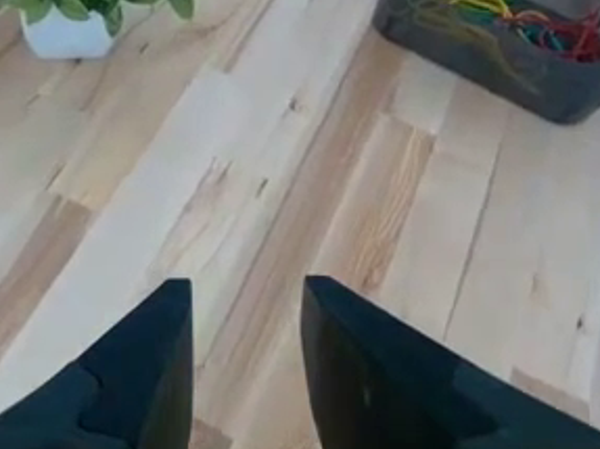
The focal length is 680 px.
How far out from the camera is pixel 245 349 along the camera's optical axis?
394mm

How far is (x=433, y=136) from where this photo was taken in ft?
1.676

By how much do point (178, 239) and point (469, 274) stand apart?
0.187 m

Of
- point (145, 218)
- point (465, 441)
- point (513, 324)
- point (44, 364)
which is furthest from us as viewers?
point (513, 324)

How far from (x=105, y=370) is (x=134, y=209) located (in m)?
0.361

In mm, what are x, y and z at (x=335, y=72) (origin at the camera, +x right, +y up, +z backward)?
(25, 116, -521)

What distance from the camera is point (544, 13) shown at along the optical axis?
0.604 metres

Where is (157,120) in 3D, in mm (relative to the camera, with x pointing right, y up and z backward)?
(-99, 73, -460)

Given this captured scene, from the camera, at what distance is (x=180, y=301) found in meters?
0.093

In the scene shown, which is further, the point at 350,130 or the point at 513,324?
the point at 350,130

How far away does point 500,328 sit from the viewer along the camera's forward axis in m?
0.442

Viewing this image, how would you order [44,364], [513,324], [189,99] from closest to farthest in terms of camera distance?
[44,364] → [513,324] → [189,99]

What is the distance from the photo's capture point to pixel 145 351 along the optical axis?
0.077 meters

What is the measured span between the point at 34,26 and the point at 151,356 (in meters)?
0.416

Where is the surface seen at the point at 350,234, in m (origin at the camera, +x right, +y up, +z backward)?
(0.030, -0.006, -0.450)

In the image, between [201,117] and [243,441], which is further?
[201,117]

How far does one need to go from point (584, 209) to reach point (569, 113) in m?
0.074

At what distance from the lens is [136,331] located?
83 mm

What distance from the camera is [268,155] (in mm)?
467

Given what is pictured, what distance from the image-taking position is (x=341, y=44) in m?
0.538

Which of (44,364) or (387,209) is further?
(387,209)

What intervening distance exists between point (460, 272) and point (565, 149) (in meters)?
0.149

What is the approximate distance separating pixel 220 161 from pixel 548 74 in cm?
24.4
